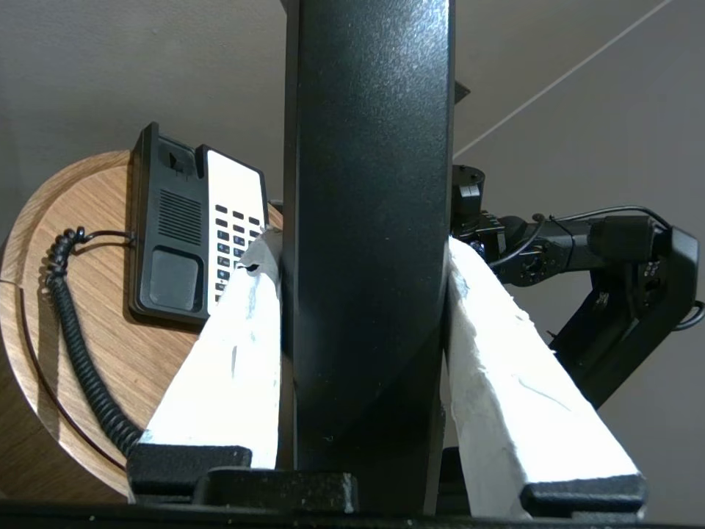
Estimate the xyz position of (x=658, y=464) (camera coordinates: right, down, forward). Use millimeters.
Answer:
(544, 358, 890)

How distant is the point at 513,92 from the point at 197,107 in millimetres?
637

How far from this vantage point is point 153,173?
1.533 feet

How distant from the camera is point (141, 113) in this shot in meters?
0.582

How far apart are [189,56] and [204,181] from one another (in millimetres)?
152

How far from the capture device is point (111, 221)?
45.9 centimetres

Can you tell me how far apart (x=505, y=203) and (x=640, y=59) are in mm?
342

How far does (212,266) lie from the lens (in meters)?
0.488

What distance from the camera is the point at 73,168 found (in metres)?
0.453

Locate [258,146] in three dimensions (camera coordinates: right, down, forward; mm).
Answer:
(-151, -192, 767)

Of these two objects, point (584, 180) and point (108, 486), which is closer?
point (108, 486)

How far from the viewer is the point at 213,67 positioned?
568 mm

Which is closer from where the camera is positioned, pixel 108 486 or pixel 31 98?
pixel 108 486

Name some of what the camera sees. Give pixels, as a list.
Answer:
- handset (368, 220)

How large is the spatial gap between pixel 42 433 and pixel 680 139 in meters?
1.016

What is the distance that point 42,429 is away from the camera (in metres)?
0.328

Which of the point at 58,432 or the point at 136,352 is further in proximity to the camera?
the point at 136,352

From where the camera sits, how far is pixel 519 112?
1039mm
